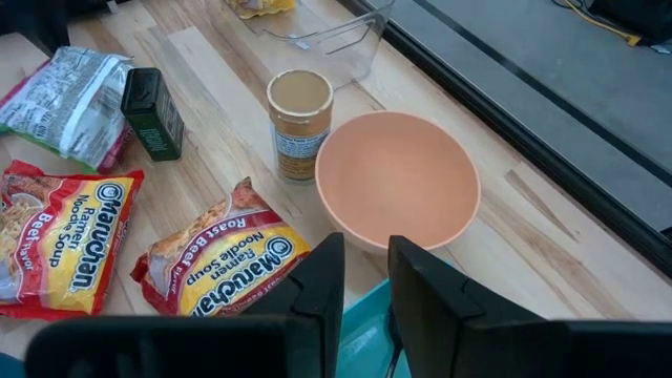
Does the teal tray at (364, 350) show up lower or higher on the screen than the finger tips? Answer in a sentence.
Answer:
In the picture, the teal tray at (364, 350) appears lower than the finger tips.
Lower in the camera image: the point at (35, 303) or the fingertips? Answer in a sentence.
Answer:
In the camera image, the point at (35, 303) appears lower than the fingertips.
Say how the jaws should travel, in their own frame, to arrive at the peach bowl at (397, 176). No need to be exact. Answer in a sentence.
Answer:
Move 6 cm to the right, 6 cm down and 26 cm forward.
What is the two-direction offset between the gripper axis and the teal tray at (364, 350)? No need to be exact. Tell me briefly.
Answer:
Go 1 cm to the right and 17 cm down.
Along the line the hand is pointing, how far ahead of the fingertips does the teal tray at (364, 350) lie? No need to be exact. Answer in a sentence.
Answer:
The teal tray at (364, 350) lies ahead of the gripper tips, along the gripper axis, by 13 cm.
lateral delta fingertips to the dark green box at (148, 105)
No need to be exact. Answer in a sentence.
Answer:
The side offset from the fingertips to the dark green box works out to 18 cm to the left.
